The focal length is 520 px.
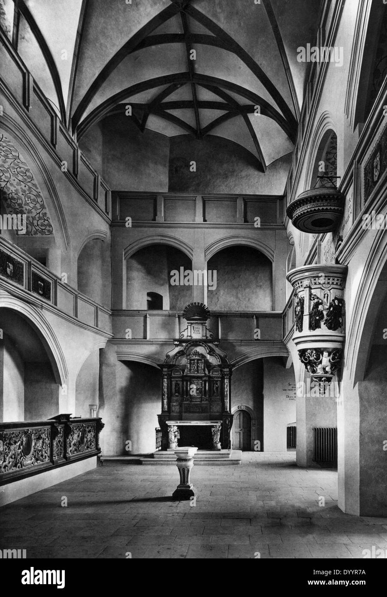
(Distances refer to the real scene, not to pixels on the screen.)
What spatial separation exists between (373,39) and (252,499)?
23.6 feet

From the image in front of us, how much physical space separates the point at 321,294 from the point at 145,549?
13.9ft

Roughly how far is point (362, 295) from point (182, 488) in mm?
4590

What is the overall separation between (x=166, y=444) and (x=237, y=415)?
4185mm

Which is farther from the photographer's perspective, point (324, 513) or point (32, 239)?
point (32, 239)

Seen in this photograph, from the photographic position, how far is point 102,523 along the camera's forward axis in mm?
7020

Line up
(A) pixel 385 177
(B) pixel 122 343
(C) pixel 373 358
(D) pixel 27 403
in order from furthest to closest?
(B) pixel 122 343 > (D) pixel 27 403 > (C) pixel 373 358 > (A) pixel 385 177

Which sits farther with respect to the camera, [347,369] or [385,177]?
[347,369]

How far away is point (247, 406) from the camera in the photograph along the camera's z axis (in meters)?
18.7

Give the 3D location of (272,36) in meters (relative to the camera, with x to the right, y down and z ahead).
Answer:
(1.97, -6.50, 12.87)

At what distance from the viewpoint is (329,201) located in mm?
7676

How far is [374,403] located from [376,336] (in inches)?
37.2

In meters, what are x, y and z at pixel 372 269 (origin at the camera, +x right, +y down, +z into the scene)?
(2.12, -0.35, 6.15)

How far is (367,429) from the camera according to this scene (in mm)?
7219

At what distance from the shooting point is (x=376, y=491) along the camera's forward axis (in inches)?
281

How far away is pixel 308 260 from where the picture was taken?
1168 cm

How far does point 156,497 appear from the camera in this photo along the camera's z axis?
29.8ft

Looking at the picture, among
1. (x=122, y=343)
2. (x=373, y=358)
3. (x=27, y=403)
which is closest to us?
(x=373, y=358)

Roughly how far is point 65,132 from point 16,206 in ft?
7.83

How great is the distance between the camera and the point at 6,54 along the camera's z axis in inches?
399

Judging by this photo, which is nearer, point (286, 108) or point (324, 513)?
point (324, 513)

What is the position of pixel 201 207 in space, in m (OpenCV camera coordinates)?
(0.28, -3.07, 17.42)

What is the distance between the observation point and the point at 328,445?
13.2 meters
